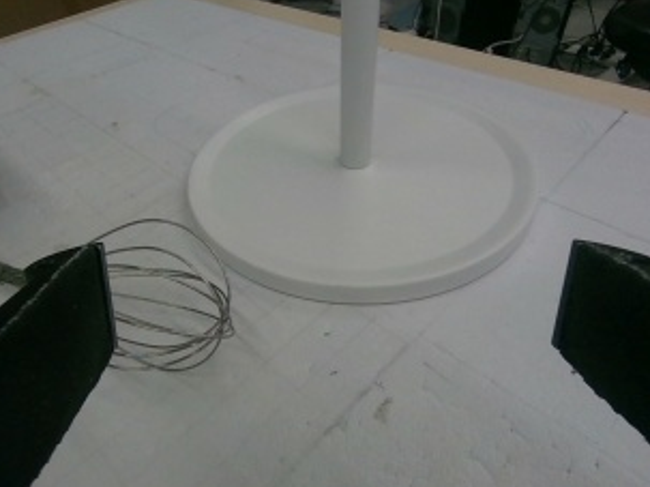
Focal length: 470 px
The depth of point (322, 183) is 11 inches.
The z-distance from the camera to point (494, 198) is 10 inches.
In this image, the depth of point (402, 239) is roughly 9 inches.
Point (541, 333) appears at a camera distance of 8 inches.
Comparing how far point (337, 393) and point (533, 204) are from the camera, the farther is point (533, 204).
